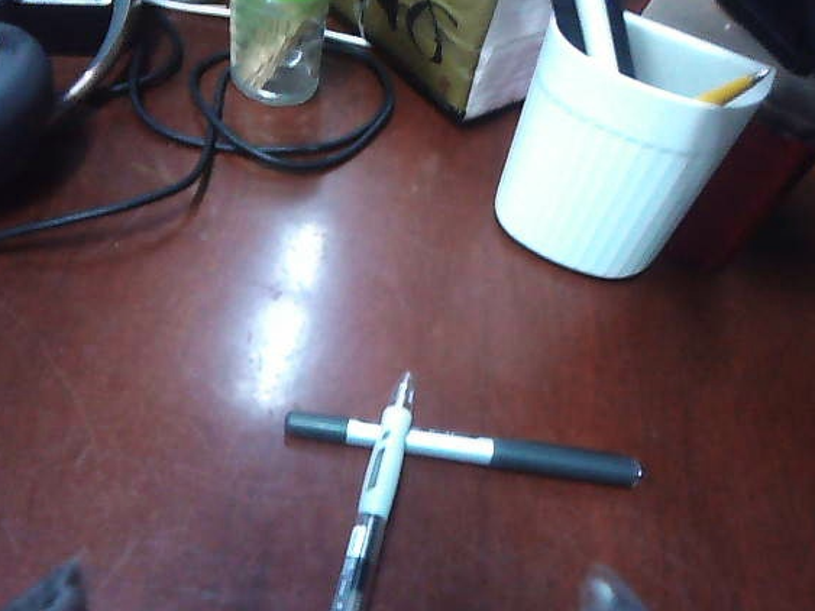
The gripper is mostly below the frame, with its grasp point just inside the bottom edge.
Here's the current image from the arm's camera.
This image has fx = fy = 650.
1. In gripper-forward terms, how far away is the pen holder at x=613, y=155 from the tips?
189 mm
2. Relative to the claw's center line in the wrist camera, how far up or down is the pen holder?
up 36 mm
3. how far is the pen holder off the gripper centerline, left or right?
right 88 mm
